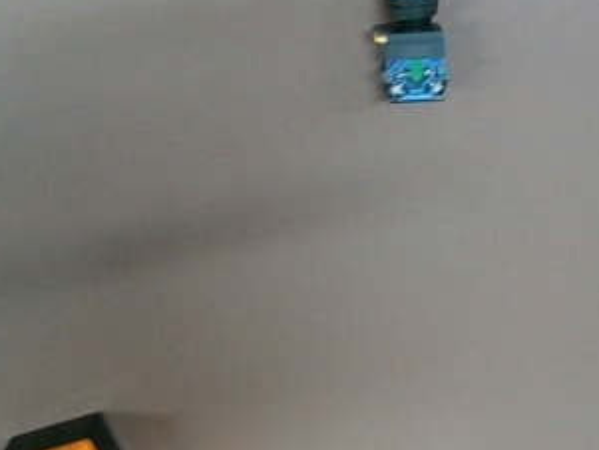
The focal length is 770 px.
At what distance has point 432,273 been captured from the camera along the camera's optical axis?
503 millimetres

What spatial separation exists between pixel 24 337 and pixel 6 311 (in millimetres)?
22

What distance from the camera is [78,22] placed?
1.488 ft

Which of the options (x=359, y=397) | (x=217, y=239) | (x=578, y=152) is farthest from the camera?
(x=359, y=397)

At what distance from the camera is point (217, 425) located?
21.88 inches

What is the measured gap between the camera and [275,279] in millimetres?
510

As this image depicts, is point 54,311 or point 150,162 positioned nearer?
point 150,162

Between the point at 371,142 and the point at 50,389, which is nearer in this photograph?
the point at 371,142

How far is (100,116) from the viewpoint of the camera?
47.4cm

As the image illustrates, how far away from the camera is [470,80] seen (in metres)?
0.46

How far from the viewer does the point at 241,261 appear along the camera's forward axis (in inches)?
19.93

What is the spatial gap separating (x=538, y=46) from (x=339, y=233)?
0.552 feet

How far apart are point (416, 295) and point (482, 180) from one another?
0.09m

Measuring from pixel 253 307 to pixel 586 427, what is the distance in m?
0.26

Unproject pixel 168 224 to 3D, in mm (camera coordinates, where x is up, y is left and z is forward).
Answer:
(1, 82, 499)

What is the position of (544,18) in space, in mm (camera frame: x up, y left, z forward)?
(121, -143, 439)

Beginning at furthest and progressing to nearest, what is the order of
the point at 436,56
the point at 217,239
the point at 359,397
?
1. the point at 359,397
2. the point at 217,239
3. the point at 436,56

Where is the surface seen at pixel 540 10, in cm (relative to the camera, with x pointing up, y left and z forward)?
(12.5, -14.1, 43.7)

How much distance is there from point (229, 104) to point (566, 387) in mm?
304

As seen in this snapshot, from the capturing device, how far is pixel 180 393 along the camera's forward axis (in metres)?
0.55

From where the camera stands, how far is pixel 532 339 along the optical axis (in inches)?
20.44

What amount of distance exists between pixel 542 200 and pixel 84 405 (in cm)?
34.4

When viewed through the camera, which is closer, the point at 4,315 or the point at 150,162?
the point at 150,162
